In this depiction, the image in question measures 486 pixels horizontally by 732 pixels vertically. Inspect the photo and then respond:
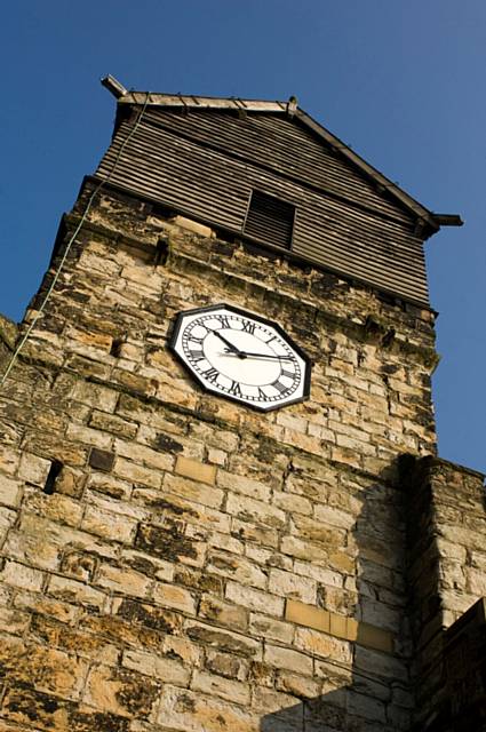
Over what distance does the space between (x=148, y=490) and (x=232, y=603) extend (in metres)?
0.94

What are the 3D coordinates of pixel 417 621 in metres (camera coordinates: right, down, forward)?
(1.12, 1.64, 5.32)

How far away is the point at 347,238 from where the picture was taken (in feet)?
32.9

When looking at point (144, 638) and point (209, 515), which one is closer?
point (144, 638)

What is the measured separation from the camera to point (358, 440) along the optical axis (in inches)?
265

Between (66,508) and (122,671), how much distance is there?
3.61 ft

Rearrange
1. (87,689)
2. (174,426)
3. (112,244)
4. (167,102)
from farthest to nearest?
1. (167,102)
2. (112,244)
3. (174,426)
4. (87,689)

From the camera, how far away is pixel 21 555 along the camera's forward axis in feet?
15.5

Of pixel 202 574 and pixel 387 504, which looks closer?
pixel 202 574

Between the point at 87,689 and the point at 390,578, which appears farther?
the point at 390,578

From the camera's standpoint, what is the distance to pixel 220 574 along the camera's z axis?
514 centimetres

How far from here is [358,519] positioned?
19.6ft

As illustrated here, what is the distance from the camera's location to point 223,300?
782 centimetres

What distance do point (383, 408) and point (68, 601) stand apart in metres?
3.56

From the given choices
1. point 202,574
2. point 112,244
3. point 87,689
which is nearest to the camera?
point 87,689

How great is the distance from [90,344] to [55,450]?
131 centimetres

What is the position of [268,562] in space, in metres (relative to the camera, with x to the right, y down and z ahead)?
(0.16, 1.27, 5.35)

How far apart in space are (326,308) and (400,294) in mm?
1275

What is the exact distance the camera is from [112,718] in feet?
13.8

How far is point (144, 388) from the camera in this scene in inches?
249

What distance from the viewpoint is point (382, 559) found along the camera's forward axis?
5.74 m

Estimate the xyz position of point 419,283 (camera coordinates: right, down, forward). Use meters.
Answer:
(2.08, -0.98, 9.77)

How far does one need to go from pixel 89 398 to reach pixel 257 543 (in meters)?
1.59
